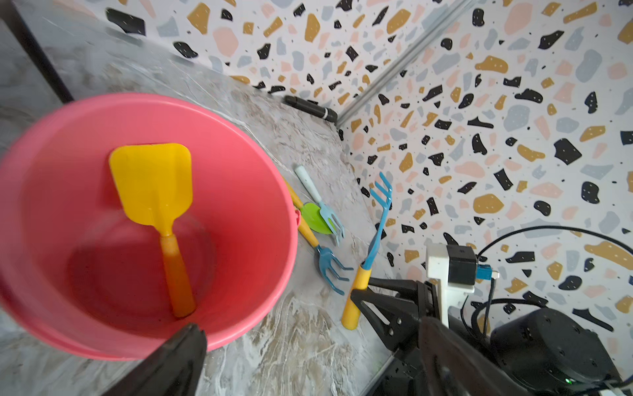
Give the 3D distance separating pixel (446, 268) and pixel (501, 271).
52.9 centimetres.

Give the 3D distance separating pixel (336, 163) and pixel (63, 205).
64.4 centimetres.

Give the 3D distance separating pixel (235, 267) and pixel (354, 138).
69.4 centimetres.

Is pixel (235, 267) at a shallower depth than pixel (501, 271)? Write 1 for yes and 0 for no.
1

